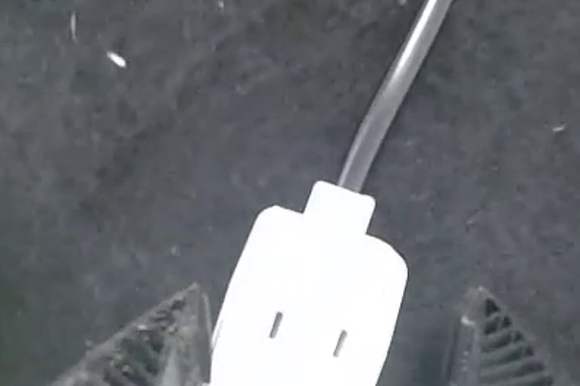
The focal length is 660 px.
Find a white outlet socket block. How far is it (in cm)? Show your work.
Position in the image: (300, 350)
Endpoints: (219, 314), (382, 366)
Size in pixels = sqrt((382 - 219)**2 + (366 - 314)**2) = 171 px
Physical size ~ 2.9 cm
Depth = focal length * physical size / size in pixels = 660 * 2.9 / 171 = 11.2 cm
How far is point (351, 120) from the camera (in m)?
0.13
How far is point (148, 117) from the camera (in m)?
0.13
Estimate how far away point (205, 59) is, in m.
0.12
